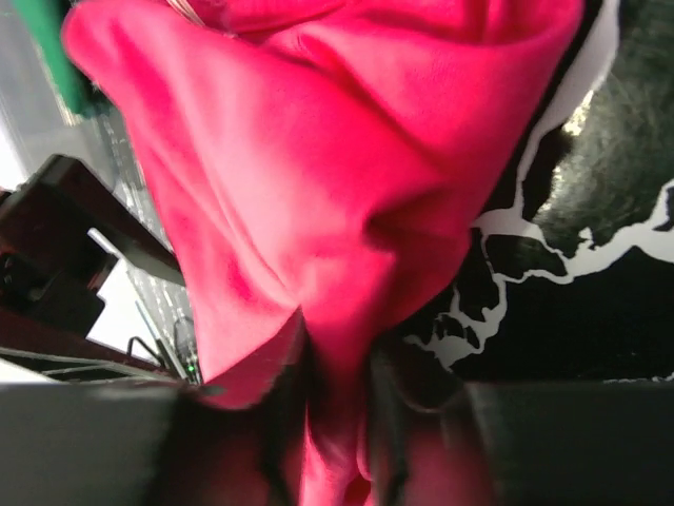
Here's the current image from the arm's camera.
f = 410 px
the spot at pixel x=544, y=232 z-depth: 8.6 cm.
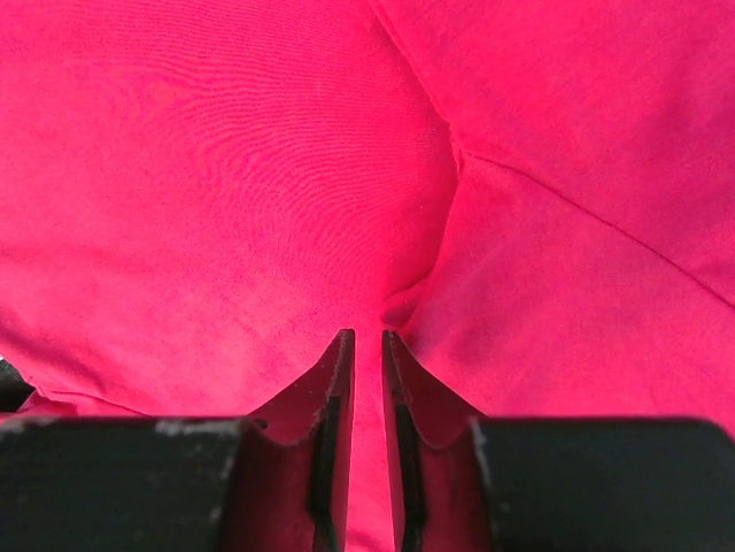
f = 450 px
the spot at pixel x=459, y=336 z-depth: 16.2 cm.
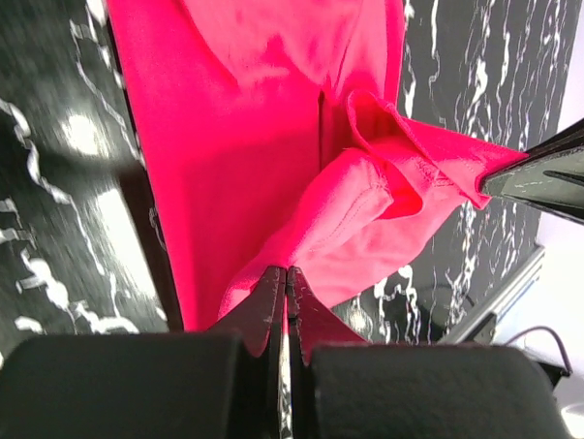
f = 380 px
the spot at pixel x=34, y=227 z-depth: 17.8 cm.
